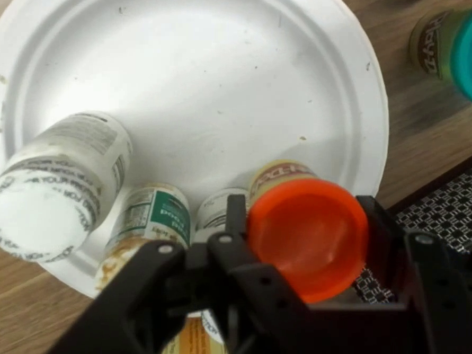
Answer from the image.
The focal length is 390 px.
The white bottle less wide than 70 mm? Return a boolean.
True
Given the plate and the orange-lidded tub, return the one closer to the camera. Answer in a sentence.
It's the orange-lidded tub.
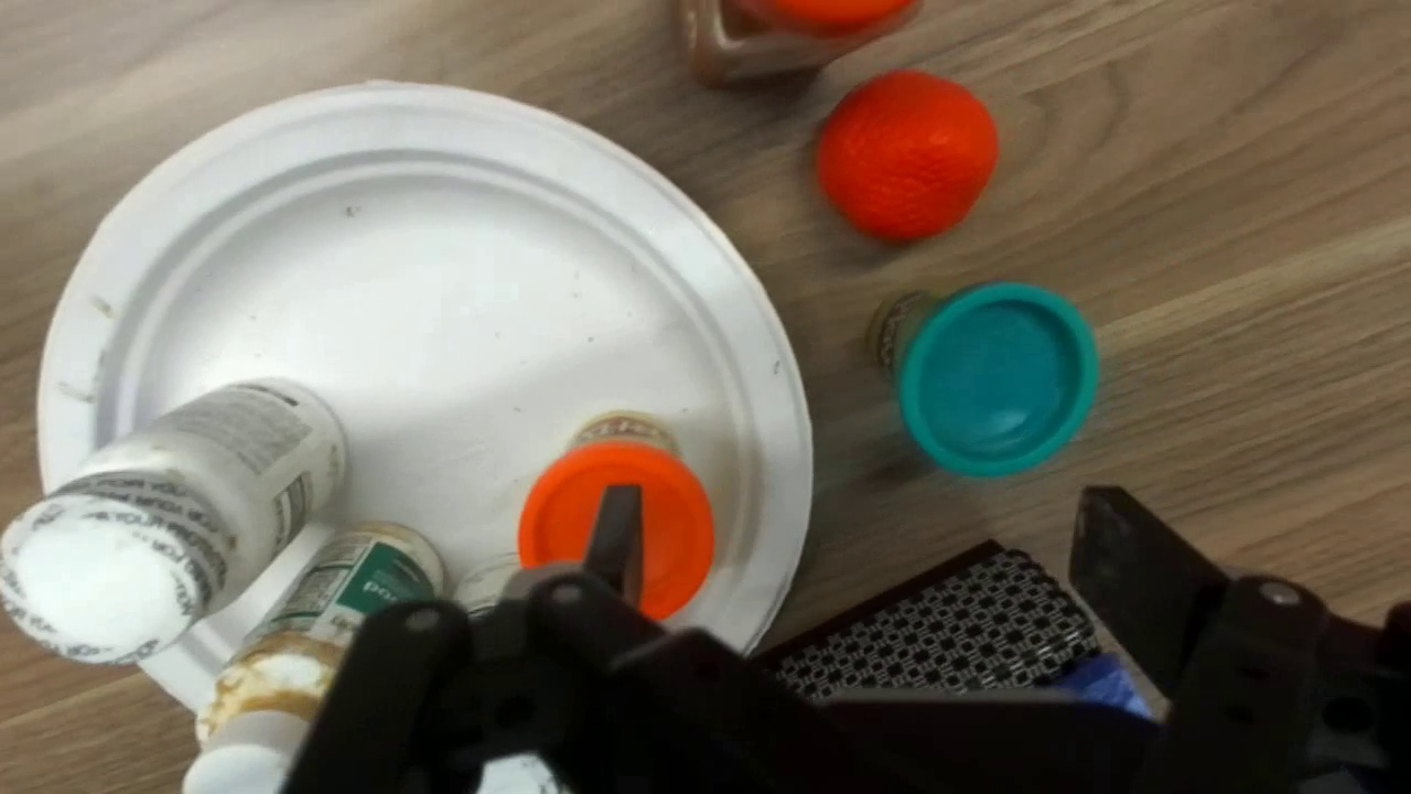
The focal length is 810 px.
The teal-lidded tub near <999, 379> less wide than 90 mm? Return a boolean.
True
